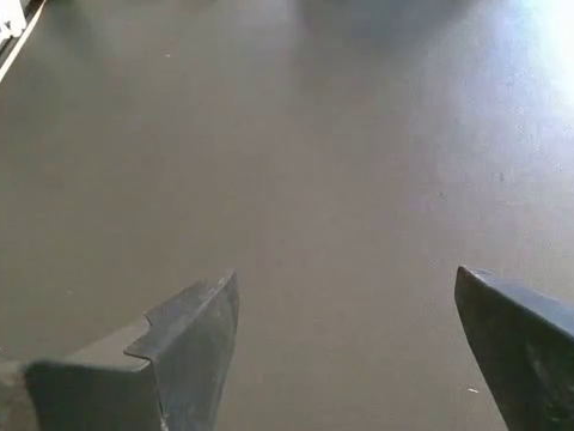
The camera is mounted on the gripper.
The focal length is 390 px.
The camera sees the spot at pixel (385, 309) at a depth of 20.2 centimetres.
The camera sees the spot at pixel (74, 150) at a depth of 33.2 centimetres.
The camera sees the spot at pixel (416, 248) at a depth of 21.9 centimetres.
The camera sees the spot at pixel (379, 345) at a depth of 19.1 centimetres.
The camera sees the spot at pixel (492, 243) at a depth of 21.1 centimetres.
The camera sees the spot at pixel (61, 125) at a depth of 35.7 centimetres.
